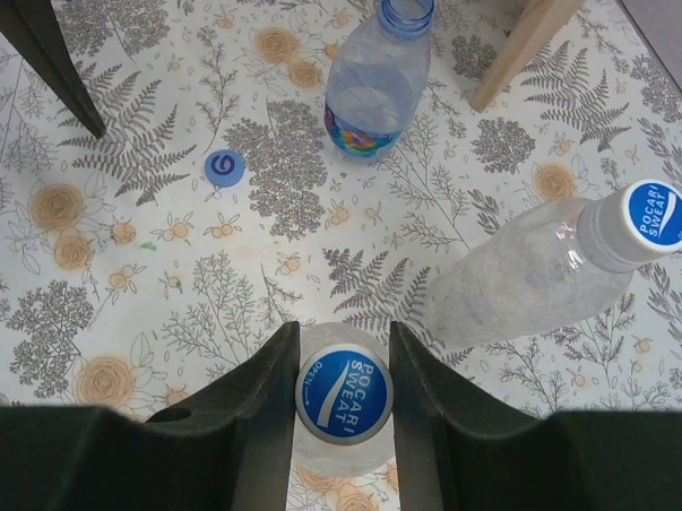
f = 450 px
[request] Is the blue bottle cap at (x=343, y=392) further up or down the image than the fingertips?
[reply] down
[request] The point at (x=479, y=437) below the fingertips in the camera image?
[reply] yes
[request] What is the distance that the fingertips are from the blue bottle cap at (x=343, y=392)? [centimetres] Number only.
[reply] 3.1
